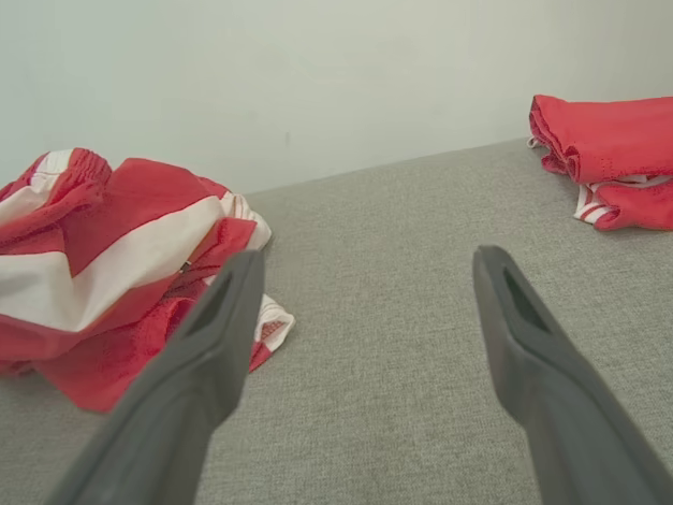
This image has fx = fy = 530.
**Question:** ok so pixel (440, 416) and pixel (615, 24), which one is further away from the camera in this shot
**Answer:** pixel (615, 24)

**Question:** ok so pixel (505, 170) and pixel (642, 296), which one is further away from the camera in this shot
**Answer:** pixel (505, 170)

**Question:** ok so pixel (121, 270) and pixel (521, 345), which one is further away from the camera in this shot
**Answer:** pixel (121, 270)

